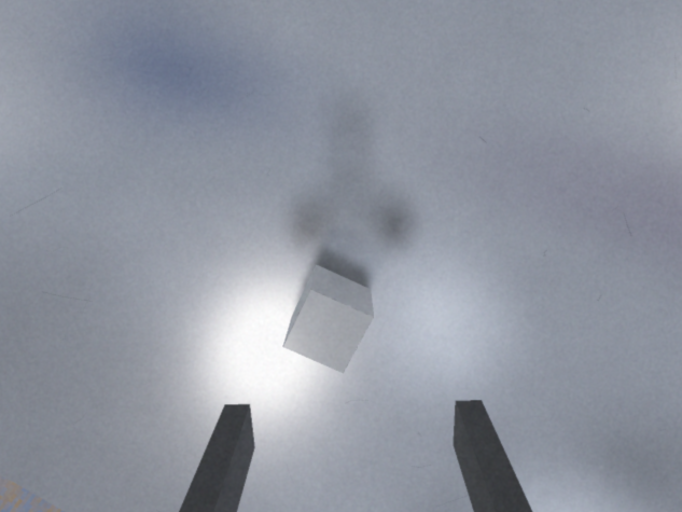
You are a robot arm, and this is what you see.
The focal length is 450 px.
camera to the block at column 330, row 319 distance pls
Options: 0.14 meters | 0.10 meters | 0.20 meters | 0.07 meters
0.20 meters
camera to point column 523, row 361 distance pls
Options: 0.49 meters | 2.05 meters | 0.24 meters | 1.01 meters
0.24 meters
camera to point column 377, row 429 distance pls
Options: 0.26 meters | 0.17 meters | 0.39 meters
0.26 meters
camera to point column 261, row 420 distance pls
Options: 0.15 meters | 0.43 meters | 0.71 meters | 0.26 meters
0.26 meters
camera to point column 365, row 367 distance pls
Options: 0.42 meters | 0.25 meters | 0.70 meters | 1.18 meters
0.25 meters
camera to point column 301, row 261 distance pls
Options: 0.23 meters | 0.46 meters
0.23 meters
